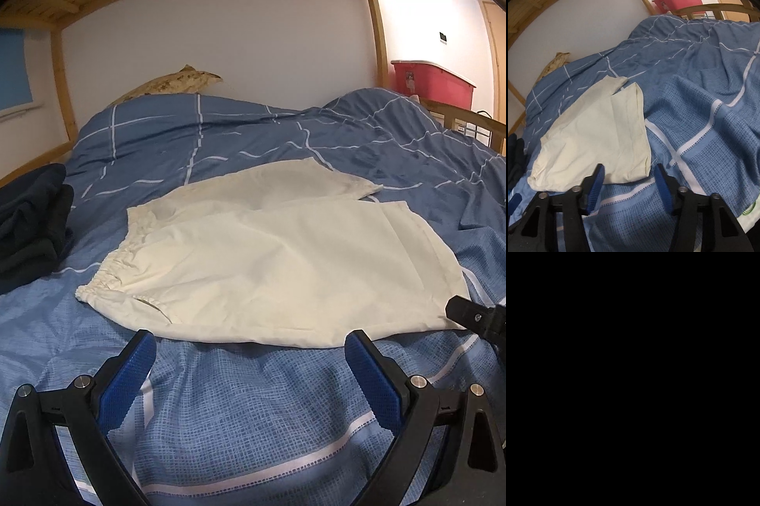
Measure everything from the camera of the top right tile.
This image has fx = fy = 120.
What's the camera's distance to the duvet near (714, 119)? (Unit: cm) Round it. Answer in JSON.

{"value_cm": 9}

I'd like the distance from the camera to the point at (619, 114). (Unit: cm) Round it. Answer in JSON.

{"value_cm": 19}

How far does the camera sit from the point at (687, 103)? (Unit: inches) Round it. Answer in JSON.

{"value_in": 5}

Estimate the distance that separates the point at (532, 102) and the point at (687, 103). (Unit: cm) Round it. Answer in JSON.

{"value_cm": 108}

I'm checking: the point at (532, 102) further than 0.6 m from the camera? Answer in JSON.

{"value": true}

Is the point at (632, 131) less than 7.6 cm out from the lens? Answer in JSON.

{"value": false}

